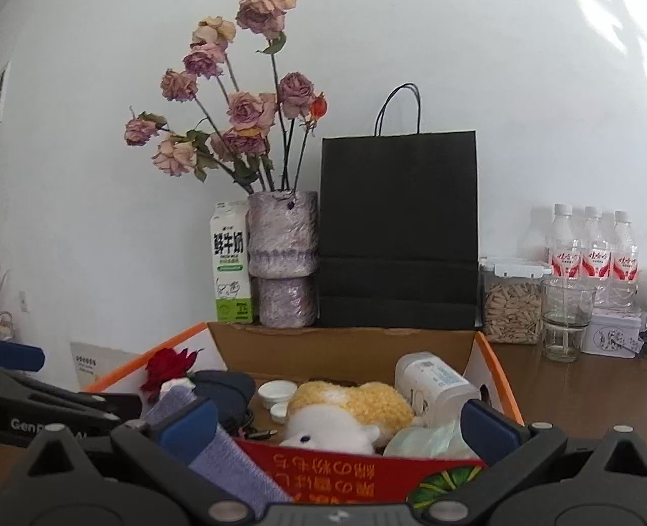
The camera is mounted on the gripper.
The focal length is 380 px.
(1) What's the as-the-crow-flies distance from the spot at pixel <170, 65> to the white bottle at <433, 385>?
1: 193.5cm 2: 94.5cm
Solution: 2
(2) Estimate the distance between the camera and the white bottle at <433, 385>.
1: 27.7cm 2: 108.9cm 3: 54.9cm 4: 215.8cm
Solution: 1
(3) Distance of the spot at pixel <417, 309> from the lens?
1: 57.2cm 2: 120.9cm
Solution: 1
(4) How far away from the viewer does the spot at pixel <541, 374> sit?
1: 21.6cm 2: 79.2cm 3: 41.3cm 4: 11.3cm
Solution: 3
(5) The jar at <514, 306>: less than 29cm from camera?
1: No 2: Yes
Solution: 1
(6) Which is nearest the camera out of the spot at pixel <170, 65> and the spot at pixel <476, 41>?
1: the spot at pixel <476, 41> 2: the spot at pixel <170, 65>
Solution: 1
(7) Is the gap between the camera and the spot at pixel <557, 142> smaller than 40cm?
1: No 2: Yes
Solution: 1
